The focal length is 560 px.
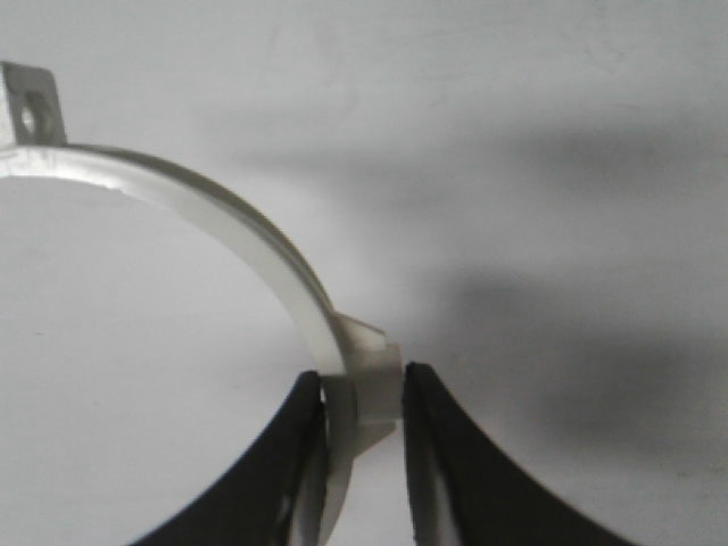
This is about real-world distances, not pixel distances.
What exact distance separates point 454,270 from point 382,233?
29mm

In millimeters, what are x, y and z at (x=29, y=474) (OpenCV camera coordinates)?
(-132, 86, 226)

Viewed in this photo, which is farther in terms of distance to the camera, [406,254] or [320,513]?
[406,254]

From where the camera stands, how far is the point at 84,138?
0.680ft

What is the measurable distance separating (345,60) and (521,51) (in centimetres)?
6.0

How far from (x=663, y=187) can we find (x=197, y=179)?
0.520 feet

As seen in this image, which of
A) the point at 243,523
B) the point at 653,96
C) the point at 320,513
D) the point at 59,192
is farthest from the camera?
the point at 59,192

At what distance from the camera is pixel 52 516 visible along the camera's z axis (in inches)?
8.92

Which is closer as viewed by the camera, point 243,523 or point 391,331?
point 243,523

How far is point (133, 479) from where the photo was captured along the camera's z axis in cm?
22.1

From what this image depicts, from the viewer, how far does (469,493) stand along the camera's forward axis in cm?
7.0

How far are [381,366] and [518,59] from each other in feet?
0.422

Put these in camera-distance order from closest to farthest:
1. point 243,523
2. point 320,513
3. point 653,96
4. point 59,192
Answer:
1. point 243,523
2. point 320,513
3. point 653,96
4. point 59,192

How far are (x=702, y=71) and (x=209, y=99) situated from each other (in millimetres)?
168

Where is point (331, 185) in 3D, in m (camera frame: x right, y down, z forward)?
(-0.010, -0.027, 0.202)

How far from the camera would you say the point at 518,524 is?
63 mm

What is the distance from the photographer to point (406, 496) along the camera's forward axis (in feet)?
0.699

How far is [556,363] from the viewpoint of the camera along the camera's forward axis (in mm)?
203

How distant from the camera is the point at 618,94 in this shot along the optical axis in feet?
0.626

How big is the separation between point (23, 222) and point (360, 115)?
13.3 centimetres

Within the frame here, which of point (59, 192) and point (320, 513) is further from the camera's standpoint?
point (59, 192)

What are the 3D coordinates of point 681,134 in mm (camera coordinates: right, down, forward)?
(108, -42, 191)

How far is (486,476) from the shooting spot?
0.244 feet
